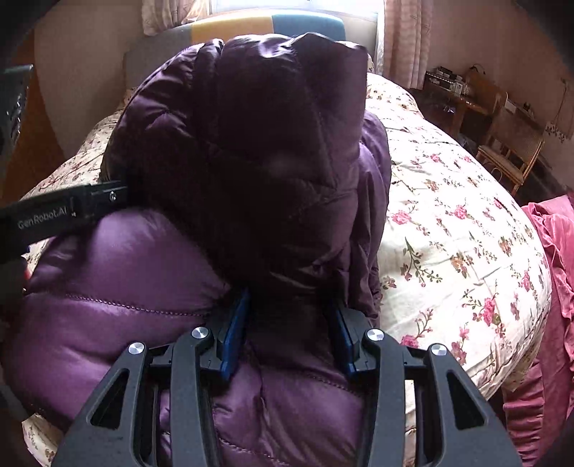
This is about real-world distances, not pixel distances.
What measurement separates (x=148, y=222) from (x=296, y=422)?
4.26 inches

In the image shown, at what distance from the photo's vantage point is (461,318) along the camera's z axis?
0.385ft

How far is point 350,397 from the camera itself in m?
0.069

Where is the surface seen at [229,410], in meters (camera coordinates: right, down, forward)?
(-0.022, 0.064, 0.064)

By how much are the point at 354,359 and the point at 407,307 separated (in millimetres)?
80

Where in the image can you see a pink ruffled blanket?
[561, 335]

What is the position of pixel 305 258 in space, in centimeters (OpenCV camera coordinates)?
(0.8, 0.7, 8.9)

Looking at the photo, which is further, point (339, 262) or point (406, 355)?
point (339, 262)

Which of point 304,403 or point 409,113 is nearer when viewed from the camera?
point 304,403

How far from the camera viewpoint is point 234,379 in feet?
0.249

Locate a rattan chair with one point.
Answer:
(513, 151)

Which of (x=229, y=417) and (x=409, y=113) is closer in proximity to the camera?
(x=229, y=417)

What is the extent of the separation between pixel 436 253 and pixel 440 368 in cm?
13.0

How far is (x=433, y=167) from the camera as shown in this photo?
0.244 meters

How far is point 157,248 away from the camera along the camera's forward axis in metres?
0.084

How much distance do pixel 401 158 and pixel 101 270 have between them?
324 mm

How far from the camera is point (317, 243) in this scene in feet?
0.277

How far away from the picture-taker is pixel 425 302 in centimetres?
12.9

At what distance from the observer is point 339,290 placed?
10.1 cm
